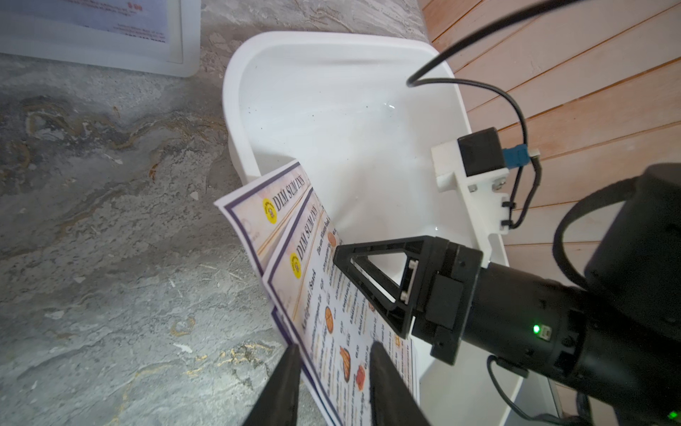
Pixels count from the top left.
<question>What's the range from the camera to point (x=606, y=15)? Give it in centimetres. Tell me briefly.</question>
<answer>Close to 28.5 cm.</answer>
<question>So how much further back is point (x=357, y=109) than point (x=592, y=283), then? Give it in centimetres. Tell me briefly.</question>
<answer>13.3 cm.</answer>
<question>Compared to point (x=429, y=375), how much farther from the lens is point (x=542, y=207)? Give it in centimetres. Tell me briefly.</question>
<answer>About 11.7 cm further away.</answer>
<question>what is distance of point (x=72, y=345) to the camera
Give it in centimetres. Tell me briefly.</question>
<answer>Somewhere near 13.4 cm.</answer>
<question>What is the depth value of point (x=549, y=59)? Give it in centimetres. Tell me briefly.</question>
<answer>33.1 cm or so.</answer>
<question>Taking depth into account, what's the distance between point (x=357, y=109) and point (x=429, y=375)? Give it in centimetres. Tell me briefly.</question>
<answer>Roughly 29.5 cm in a straight line.</answer>
